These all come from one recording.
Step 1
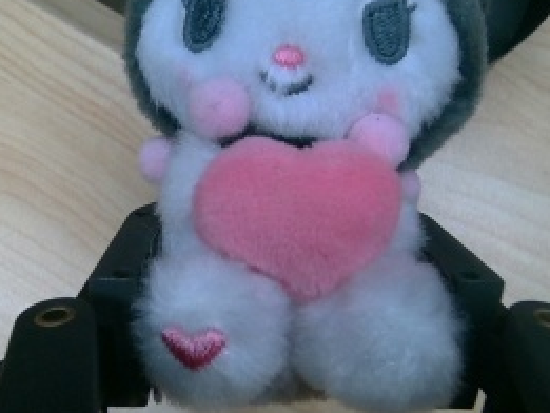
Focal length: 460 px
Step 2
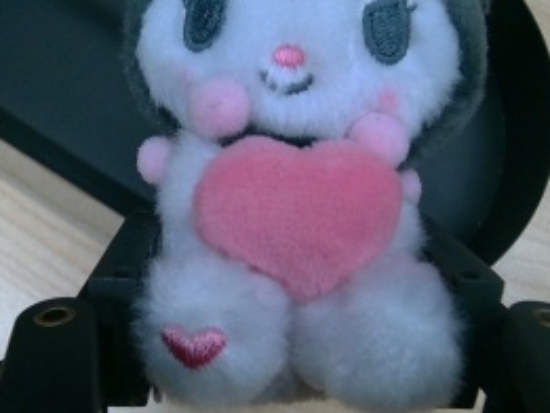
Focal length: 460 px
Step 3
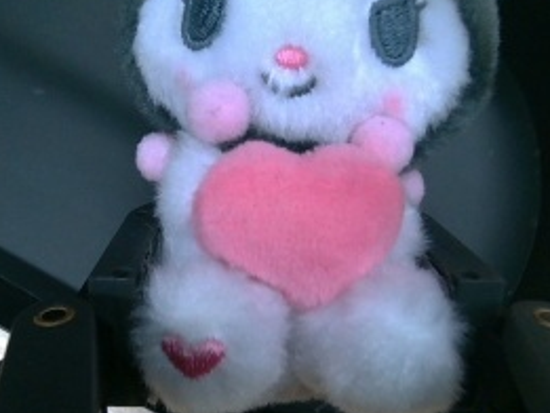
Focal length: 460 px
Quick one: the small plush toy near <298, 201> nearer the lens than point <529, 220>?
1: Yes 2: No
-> 1: Yes
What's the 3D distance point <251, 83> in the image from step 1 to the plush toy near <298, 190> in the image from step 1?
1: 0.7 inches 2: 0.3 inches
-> 1: 0.7 inches
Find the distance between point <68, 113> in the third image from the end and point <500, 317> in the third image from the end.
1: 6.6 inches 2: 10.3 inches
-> 1: 6.6 inches
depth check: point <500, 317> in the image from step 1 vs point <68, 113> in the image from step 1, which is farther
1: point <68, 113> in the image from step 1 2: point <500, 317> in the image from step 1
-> 1: point <68, 113> in the image from step 1
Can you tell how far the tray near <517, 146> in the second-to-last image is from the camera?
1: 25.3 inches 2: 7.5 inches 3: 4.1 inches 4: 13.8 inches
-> 2: 7.5 inches
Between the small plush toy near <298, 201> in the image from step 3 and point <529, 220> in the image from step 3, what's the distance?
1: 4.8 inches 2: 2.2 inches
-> 1: 4.8 inches
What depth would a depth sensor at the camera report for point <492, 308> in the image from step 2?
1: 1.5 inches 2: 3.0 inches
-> 2: 3.0 inches
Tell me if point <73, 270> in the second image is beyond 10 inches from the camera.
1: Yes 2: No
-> 2: No
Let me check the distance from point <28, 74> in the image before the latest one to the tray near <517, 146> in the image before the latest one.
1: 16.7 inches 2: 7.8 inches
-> 2: 7.8 inches
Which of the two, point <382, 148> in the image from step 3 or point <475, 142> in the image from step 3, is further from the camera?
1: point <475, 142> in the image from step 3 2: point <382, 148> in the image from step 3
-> 1: point <475, 142> in the image from step 3
